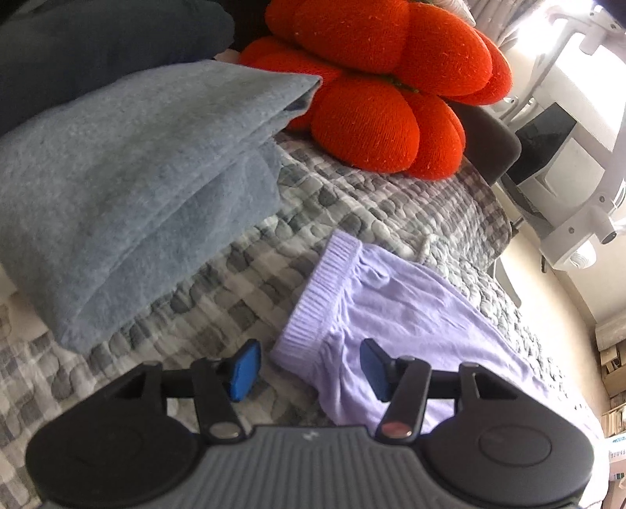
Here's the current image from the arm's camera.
Question: i need the depth for pixel (380, 33)
Measure in centimetres.
Answer: ~21.2 cm.

Question: Tell which is farther away: pixel (446, 195) or pixel (89, 245).
Answer: Pixel (446, 195).

Question: Please report the distance between the lens and pixel (101, 248). Measure in centimetres.
Answer: ~6.4 cm.

